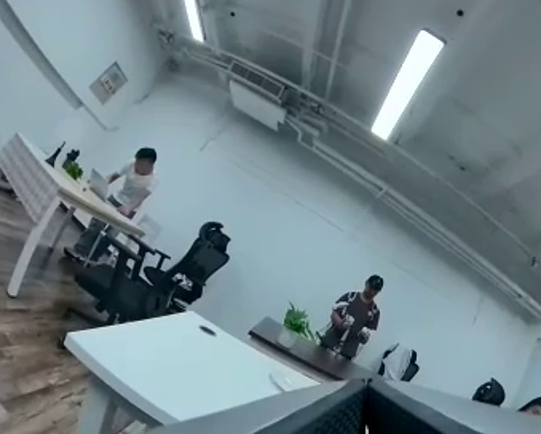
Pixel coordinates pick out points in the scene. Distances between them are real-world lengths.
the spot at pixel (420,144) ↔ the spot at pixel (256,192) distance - 259 centimeters
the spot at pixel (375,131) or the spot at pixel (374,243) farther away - The spot at pixel (374,243)
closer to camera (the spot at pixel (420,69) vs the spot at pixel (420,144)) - The spot at pixel (420,69)
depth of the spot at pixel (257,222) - 362 centimeters
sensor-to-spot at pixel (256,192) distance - 378 centimeters
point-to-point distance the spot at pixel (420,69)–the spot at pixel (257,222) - 275 centimeters
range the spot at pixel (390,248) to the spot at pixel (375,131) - 176 centimeters
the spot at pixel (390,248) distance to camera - 323 centimeters
